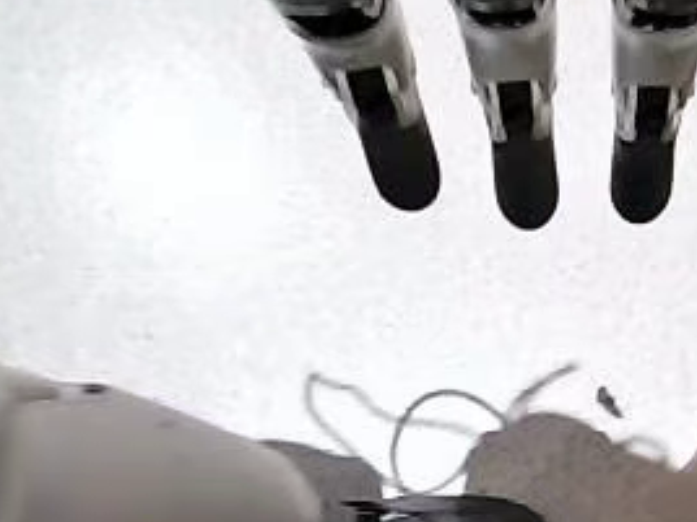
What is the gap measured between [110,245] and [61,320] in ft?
0.19

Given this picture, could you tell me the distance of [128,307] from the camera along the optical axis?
0.58m

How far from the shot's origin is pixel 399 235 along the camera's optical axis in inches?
23.08

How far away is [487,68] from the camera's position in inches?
6.43

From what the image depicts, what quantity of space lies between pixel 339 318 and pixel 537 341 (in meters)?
0.13

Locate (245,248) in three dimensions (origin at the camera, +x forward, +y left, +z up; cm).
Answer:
(59.2, 6.5, 0.6)

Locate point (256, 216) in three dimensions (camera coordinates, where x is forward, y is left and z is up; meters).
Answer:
(0.600, 0.059, 0.027)

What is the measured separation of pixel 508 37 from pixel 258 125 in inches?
19.00

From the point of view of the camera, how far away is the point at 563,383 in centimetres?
53.6

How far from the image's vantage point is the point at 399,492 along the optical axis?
523 millimetres

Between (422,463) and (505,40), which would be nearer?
(505,40)

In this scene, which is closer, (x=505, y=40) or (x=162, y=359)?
(x=505, y=40)

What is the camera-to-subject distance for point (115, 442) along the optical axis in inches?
9.78

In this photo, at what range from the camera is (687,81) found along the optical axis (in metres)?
0.16

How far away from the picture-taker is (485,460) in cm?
52.3

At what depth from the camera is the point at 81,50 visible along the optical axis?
65.6cm

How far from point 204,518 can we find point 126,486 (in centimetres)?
2.8

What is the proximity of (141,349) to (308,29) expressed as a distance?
467 mm

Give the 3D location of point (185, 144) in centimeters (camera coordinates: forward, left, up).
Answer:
(62.4, 10.4, 7.4)

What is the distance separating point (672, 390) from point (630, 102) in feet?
1.34
